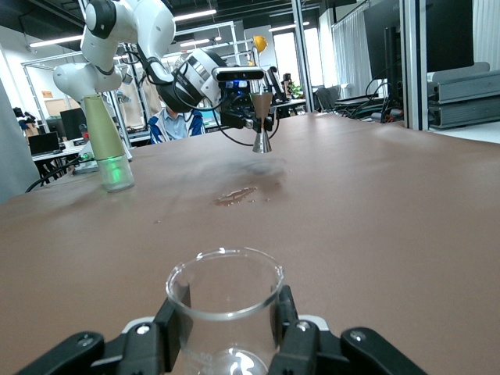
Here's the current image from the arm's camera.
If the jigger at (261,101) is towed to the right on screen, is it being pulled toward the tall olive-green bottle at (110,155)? no
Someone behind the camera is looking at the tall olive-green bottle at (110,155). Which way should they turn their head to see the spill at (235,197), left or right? right
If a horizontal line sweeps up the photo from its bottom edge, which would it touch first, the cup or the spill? the cup
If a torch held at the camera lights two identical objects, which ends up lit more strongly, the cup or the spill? the cup
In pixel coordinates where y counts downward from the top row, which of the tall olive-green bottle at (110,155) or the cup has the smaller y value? the tall olive-green bottle
